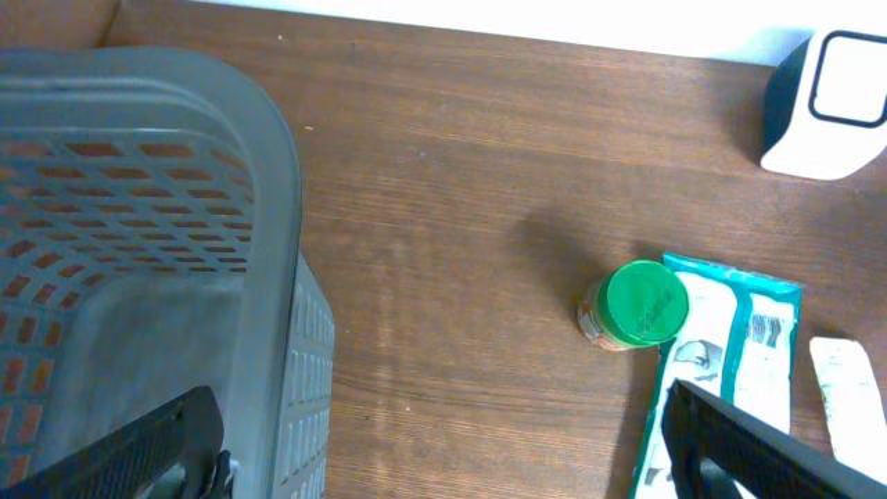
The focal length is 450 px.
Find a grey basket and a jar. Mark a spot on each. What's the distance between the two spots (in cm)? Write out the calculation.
Grey basket: at (161, 298), depth ≈ 41.5 cm
Jar: at (635, 302), depth ≈ 35.5 cm
Offset across the image ≈ 41.4 cm
Depth offset = 41.5 − 35.5 = 6.0 cm
Straight-line distance = √(offset across the image² + depth offset²) = √(41.4² + 6.0²) = 41.8 cm
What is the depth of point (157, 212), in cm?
28.7
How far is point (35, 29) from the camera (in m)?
0.449
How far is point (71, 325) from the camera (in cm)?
39.1
